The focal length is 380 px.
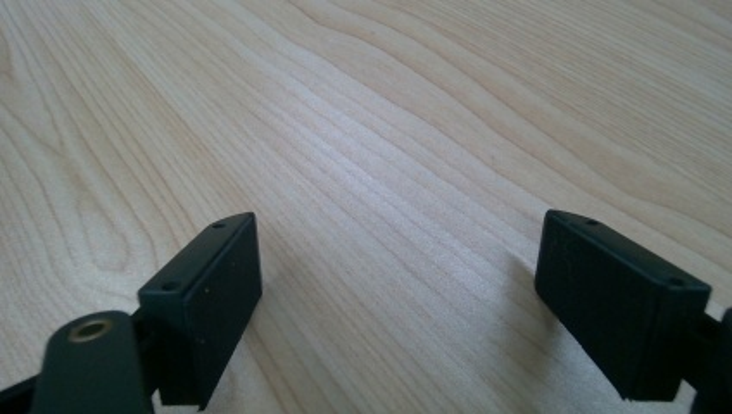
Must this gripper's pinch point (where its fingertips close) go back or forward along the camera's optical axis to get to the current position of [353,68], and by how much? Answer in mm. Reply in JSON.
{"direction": "forward", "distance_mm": 33}

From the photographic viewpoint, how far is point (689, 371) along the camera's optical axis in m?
0.060

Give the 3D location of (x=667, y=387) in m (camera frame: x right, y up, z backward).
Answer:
(0.051, -0.031, -0.063)

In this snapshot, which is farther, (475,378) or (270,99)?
(270,99)

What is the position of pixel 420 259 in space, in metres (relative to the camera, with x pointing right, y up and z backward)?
(0.016, -0.015, -0.107)

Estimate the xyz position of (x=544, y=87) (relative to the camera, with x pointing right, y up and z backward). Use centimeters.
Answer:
(6.8, 4.5, -14.1)

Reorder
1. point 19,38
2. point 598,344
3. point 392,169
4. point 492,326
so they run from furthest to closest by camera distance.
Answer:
point 19,38 → point 392,169 → point 492,326 → point 598,344

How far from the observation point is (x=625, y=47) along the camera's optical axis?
0.498 ft

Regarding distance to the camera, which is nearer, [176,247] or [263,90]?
[176,247]

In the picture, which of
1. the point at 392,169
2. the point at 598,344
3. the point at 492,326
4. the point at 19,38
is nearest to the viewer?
the point at 598,344

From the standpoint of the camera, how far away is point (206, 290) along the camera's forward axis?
6.3 cm

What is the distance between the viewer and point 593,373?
9.2 centimetres

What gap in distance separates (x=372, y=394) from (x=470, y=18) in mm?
152

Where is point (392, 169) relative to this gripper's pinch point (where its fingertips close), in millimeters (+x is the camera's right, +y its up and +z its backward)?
(0, 18, -10)

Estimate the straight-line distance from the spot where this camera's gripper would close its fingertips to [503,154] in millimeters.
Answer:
46

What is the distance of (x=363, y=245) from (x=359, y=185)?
0.068 feet

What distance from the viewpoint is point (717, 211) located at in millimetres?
114

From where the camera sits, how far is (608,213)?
11.4 centimetres

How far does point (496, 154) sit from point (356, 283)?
0.064 meters

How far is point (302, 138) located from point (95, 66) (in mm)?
92

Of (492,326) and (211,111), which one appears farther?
(211,111)

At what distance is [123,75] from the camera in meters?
0.144

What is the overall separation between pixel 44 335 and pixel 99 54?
11.2 cm

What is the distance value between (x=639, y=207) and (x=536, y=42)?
0.080 meters

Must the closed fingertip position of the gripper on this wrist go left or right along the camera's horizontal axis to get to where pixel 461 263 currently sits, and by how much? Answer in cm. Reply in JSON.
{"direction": "right", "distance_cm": 1.8}

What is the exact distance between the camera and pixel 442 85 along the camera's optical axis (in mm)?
141

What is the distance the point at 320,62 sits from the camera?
0.483ft
